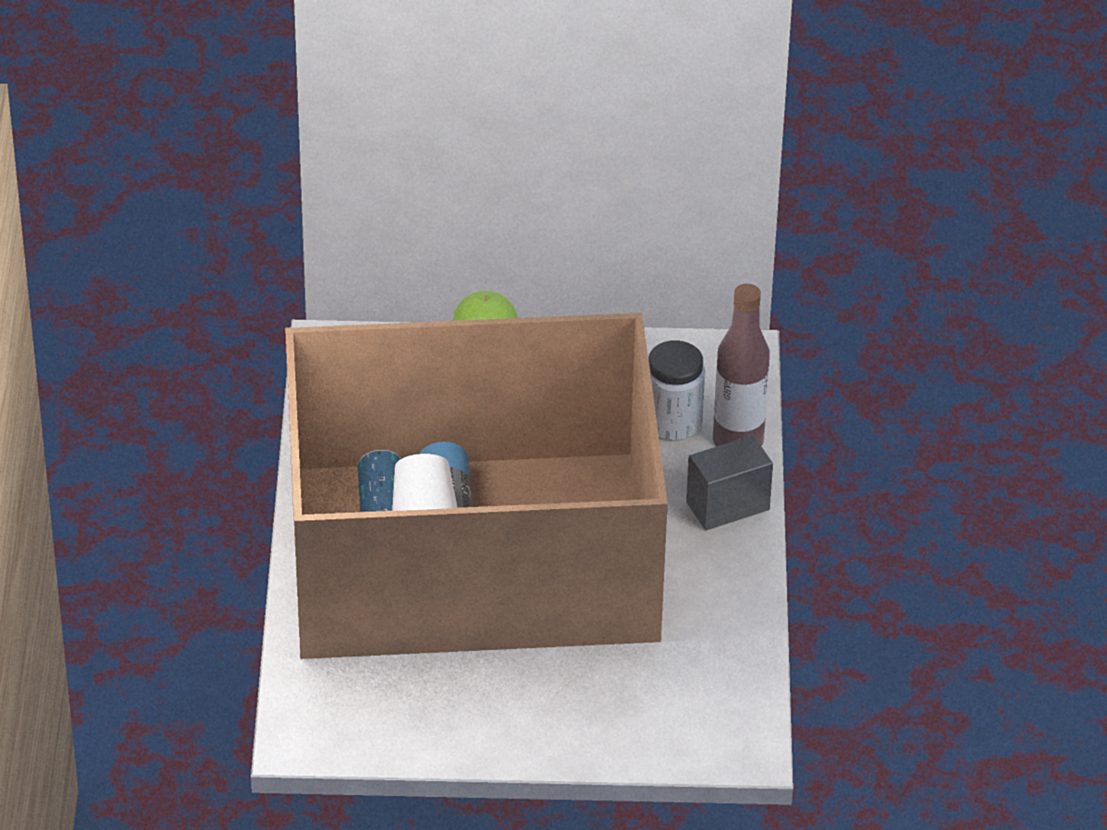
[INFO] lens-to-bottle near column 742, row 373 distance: 4.78 m
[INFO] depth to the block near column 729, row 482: 4.75 m
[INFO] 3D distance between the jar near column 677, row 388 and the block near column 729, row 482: 0.14 m
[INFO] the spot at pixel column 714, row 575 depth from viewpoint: 4.74 m
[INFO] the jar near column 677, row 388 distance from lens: 4.83 m
